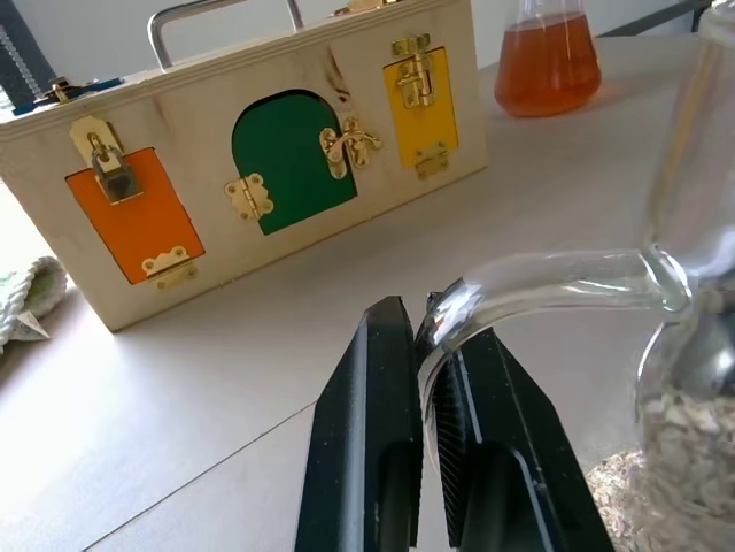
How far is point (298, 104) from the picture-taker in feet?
0.87

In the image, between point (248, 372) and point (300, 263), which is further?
point (300, 263)

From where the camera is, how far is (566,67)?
1.277 feet

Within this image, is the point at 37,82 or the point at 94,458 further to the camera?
the point at 37,82

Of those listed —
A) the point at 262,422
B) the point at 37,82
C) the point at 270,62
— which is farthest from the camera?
the point at 37,82

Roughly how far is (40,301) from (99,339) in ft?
0.24

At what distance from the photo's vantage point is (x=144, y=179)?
0.25m

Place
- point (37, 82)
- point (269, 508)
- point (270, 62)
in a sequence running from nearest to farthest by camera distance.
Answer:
1. point (269, 508)
2. point (270, 62)
3. point (37, 82)

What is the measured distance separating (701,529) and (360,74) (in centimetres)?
26.4

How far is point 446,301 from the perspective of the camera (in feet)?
0.27

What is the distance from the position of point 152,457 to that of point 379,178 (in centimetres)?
21.3

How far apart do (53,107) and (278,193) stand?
0.398ft

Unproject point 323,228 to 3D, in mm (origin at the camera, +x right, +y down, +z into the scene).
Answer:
(-29, -34, 307)

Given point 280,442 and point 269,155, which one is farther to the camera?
point 269,155

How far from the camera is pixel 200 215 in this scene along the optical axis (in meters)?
0.27

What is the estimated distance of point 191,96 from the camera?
0.24 metres

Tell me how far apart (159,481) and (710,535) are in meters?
0.18

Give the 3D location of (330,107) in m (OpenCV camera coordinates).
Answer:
(-0.022, -0.105, 0.276)

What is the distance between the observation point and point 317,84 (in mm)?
266

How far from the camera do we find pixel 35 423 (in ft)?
0.74

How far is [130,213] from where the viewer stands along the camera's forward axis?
25.1cm

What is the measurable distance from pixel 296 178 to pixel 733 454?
0.24 metres

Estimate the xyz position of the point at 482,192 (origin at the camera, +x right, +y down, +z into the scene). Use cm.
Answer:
(8.1, -6.0, 31.6)
